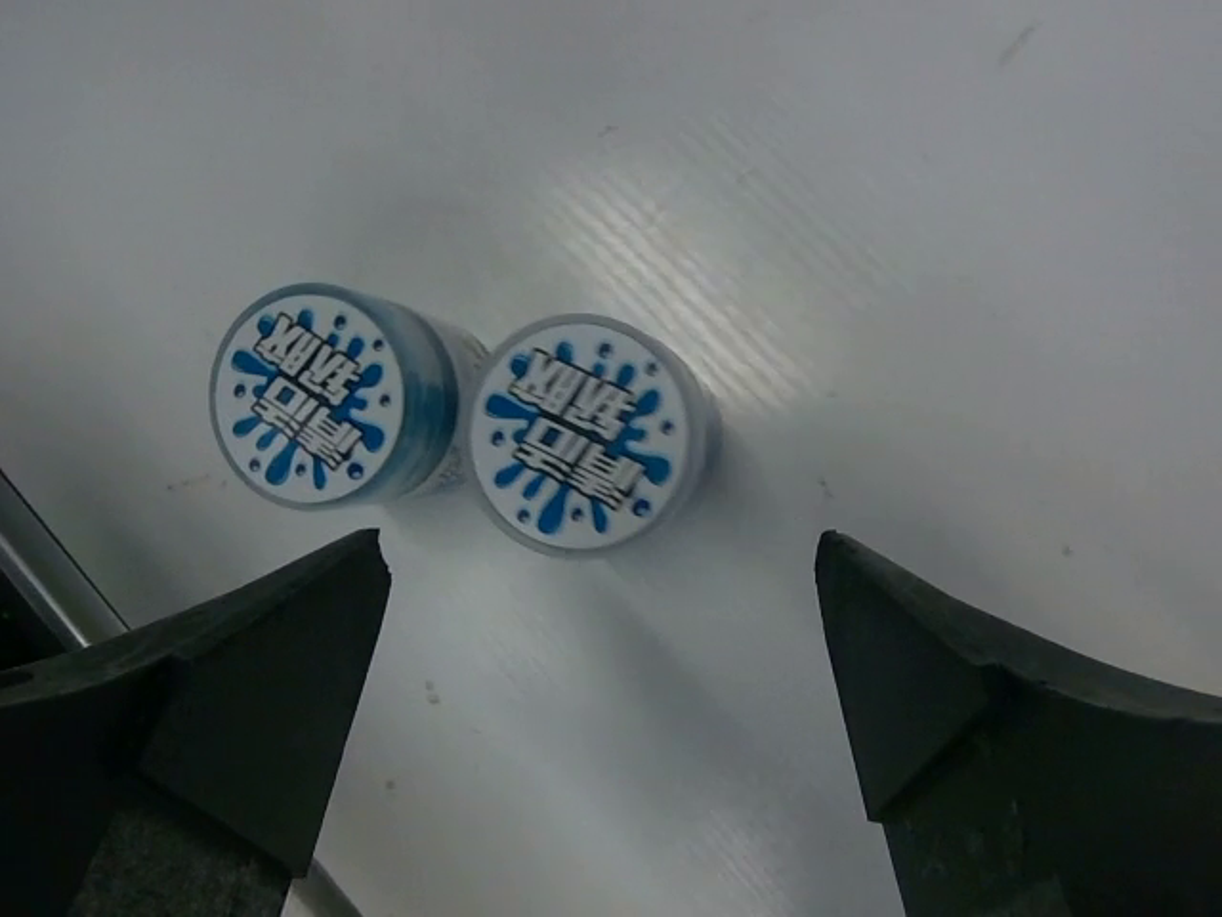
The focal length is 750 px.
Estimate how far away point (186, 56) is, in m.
0.29
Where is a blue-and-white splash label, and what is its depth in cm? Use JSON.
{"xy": [579, 415], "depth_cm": 19.3}
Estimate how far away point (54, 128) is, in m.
0.30
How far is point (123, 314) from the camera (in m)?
0.30
